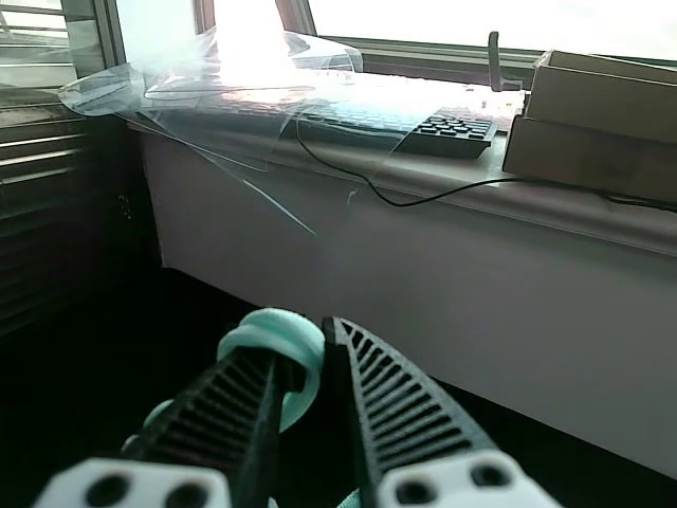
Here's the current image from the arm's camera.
(1) How far does the keyboard at (426,124) lie from the point of view of this shot? Tell me briefly.
Solution: Depth: 500 millimeters.
(2) Need depth of pixel (98,376) from the camera. Tell me briefly.
Solution: Roughly 555 millimeters from the viewpoint.
(3) What depth does the camera see pixel (653,55) at? Tell me briefly.
Solution: Roughly 774 millimeters from the viewpoint.
(4) Along the viewing direction, how far away is pixel (452,30)? Tell me briefly.
Solution: Somewhere near 884 millimeters.
(5) Say which is more distant from the camera: pixel (445,15) or pixel (387,321). Answer in a sentence.
Solution: The farther one is pixel (445,15).
(6) For this image, determine the depth of pixel (3,246). Answer in a sentence.
Solution: It's 586 millimeters away.
